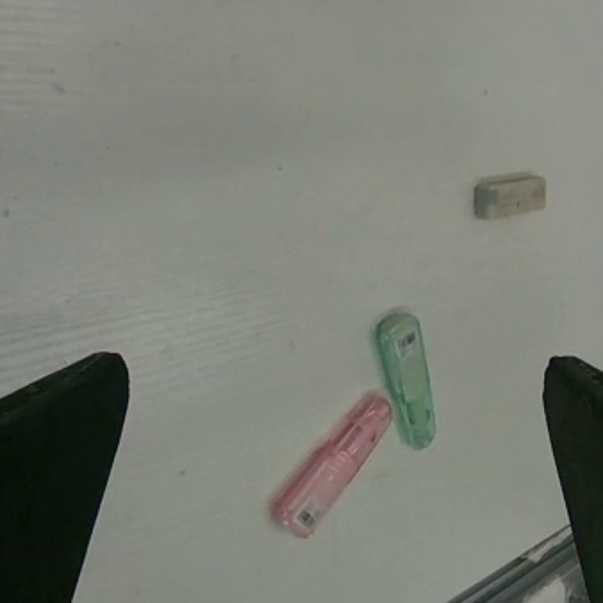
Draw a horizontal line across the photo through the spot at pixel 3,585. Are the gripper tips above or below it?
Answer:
above
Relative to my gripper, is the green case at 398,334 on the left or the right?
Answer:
right
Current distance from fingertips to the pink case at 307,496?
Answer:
22.3 cm
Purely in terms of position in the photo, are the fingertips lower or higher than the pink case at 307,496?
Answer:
higher
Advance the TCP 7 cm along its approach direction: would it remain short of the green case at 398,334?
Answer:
yes
